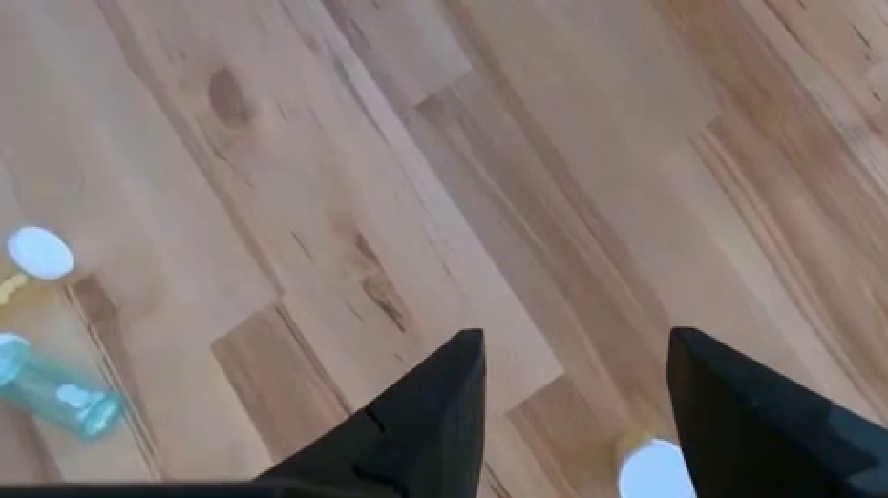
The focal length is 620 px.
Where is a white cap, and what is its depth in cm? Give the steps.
Location: (39, 249)
Endpoints: (25, 272), (55, 235)
Size in the image = sqrt((55 - 25)**2 + (272 - 235)**2) = 48 px
Real size ~ 2.1 cm
Depth = focal length * real size / size in the image = 620 * 2.1 / 48 = 27.1 cm
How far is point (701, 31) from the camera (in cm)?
29.5
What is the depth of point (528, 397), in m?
0.275
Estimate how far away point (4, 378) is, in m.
0.274
